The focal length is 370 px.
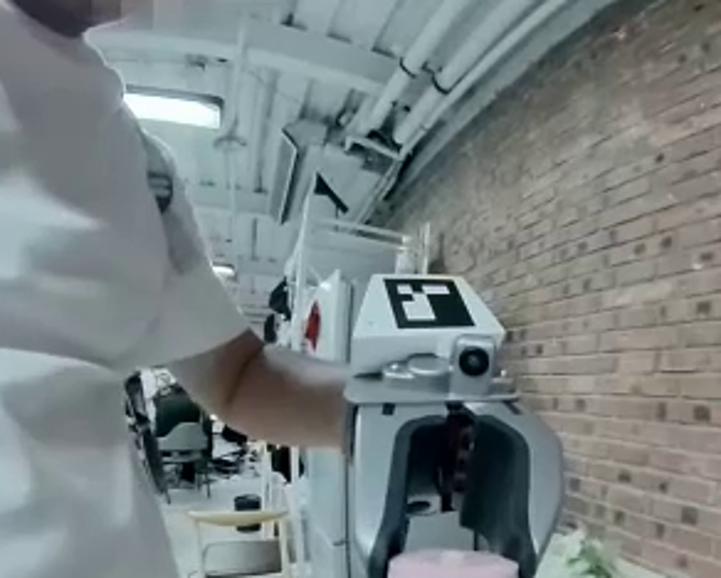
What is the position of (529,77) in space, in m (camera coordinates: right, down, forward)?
(0.627, -0.924, 1.455)

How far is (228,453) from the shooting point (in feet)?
15.458

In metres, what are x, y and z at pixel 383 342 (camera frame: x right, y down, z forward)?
(0.013, 0.030, 0.216)

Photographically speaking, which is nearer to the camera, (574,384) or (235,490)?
(574,384)

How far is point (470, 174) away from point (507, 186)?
0.360 meters

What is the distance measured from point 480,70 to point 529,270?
901 mm

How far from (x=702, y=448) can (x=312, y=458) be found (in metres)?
1.293

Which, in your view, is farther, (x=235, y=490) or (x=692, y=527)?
(x=235, y=490)

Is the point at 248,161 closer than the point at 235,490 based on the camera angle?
Yes

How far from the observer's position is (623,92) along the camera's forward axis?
0.945m

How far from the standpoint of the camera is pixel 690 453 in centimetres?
53.0

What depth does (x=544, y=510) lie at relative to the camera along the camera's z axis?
0.124 m

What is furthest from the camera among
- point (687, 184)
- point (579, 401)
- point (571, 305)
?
point (571, 305)

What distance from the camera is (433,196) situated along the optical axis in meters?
2.161

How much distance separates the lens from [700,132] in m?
0.680

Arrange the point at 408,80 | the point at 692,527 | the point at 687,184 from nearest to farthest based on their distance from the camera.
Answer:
the point at 692,527
the point at 687,184
the point at 408,80

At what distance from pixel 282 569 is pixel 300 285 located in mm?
1200

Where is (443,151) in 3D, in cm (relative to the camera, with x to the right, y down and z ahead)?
(43.1, -79.2, 215.7)

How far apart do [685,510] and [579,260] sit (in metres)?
0.759

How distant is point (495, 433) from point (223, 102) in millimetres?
2246

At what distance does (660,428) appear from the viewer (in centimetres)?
62.0

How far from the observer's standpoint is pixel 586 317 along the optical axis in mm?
932

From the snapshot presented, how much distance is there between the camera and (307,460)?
4.821 ft
